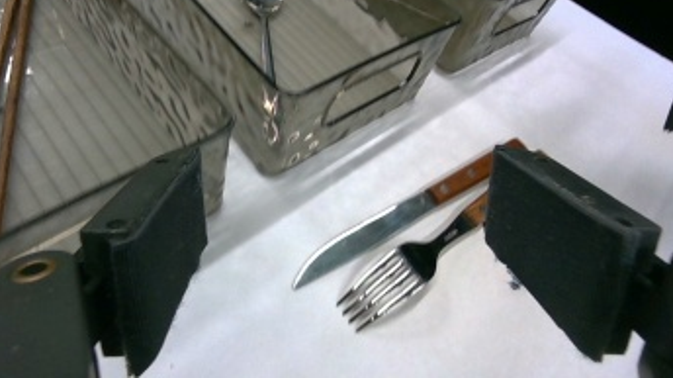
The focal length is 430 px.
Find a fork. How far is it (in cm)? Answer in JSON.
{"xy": [392, 281], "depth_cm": 22.8}
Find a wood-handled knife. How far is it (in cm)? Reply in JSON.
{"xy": [380, 226], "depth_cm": 25.7}
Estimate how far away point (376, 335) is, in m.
0.22
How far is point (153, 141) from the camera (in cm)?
26.2
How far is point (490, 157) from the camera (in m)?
0.30
